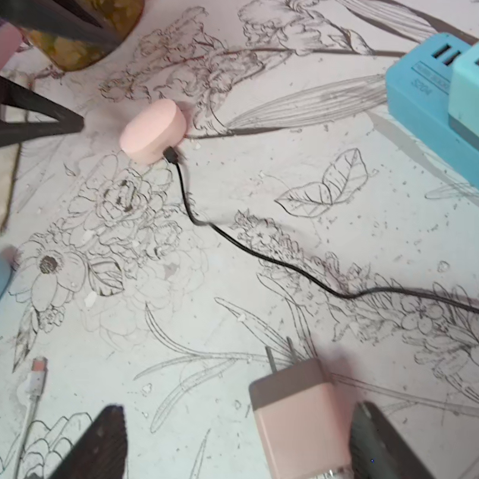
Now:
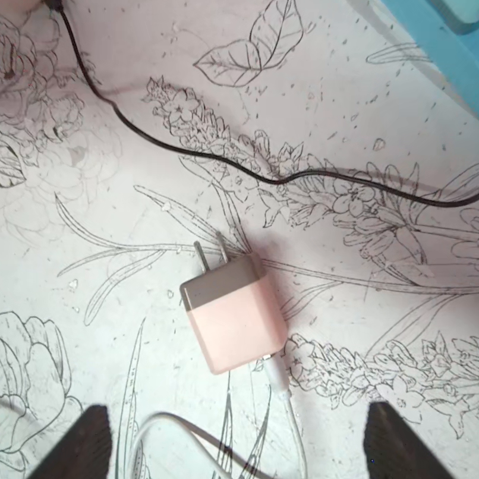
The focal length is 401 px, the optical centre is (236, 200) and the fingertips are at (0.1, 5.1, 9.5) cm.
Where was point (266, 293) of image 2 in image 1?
[333, 398]
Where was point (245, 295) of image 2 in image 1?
[311, 397]
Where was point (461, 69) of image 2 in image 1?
out of view
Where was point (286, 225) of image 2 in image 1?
[355, 340]
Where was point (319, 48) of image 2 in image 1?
[382, 187]
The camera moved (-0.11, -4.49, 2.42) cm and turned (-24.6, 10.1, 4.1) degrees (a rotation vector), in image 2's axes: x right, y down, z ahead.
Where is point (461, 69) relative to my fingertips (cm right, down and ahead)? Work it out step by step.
Match in image 1: out of view, so can't triangulate
Depth ≈ 18.3 cm
Right of the camera ≈ 10.3 cm
Down from the camera ≈ -5.6 cm
From the fingertips = (right, down, depth) − fingertips = (10.3, -5.6, 18.3) − (0.1, 5.1, 9.5) = (10.2, -10.7, 8.8) cm
Between the fingers? no
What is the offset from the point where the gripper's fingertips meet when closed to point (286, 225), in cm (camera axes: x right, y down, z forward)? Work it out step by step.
Match in image 1: (355, 340)
Lens distortion: small, but non-square pixels can throw off triangulation
Depth ≈ 21.5 cm
Right of the camera = (x − centre x) × depth ÷ focal length = (286 − 236) × 21.5 ÷ 401 = 2.7 cm
Down from the camera = (y − centre y) × depth ÷ focal length = (225 − 200) × 21.5 ÷ 401 = 1.3 cm
From the fingertips = (right, down, depth) − fingertips = (2.7, 1.3, 21.5) − (0.1, 5.1, 9.5) = (2.6, -3.8, 12.0) cm
Between the fingers? no
